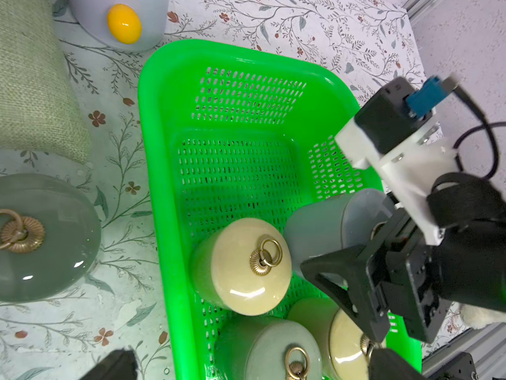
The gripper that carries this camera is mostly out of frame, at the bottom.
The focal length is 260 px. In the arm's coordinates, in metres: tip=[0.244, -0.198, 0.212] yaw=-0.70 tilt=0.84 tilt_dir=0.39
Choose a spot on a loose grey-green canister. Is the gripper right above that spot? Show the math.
Loose grey-green canister: pixel (22, 236)
Spot straight below the gripper: (194, 325)
Gap right in the image: about -0.104 m
Gap up in the image: about 0.052 m
Image right, in the arm's axes = (cos(yaw), sin(yaw)) = (cos(-0.70), sin(-0.70)) = (0.765, -0.644)
Image up, in the arm's axes = (-sin(yaw), cos(yaw)) = (0.644, 0.765)
Move = gap right * image right + gap up * image up = -0.104 * (0.765, -0.644) + 0.052 * (0.644, 0.765) = (-0.046, 0.107) m
Target = tip + move = (0.244, -0.198) + (-0.046, 0.107) = (0.198, -0.091) m
Length of the move = sqrt((-0.046)^2 + 0.107^2) = 0.116 m
Lined up (within 0.02 m)? 0.116 >= 0.02, so no
